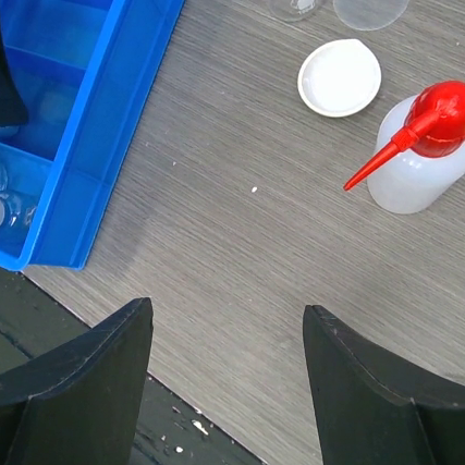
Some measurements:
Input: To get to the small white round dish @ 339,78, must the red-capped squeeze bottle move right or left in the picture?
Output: Left.
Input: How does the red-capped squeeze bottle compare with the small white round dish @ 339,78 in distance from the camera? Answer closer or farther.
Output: Closer.
